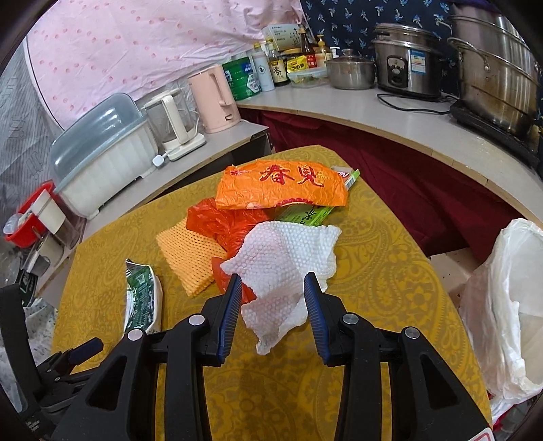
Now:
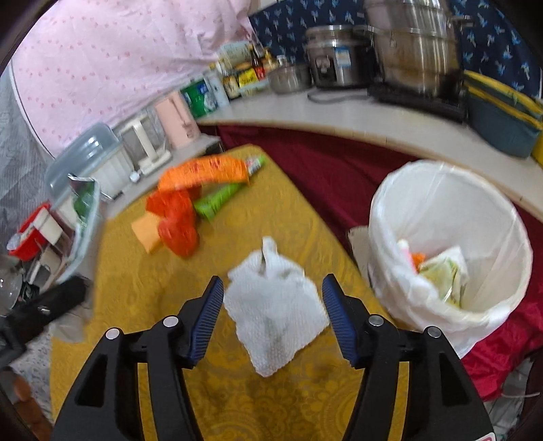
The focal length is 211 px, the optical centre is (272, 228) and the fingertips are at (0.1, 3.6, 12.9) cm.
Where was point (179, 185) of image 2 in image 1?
[254, 201]
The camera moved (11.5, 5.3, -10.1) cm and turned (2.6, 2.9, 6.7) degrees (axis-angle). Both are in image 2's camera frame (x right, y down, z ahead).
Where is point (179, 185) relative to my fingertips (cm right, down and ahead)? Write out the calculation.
In image 1: (254, 201)
Lens distortion: too large to triangulate
Estimated depth ≈ 29.6 cm
Right of the camera ≈ -14.3 cm
Down from the camera ≈ -6.6 cm
Offset = (right, down, depth) - fingertips = (-14.3, -6.6, 29.6) - (0.1, 3.6, 12.9) = (-14.4, -10.2, 16.7) cm
Between the fingers? no
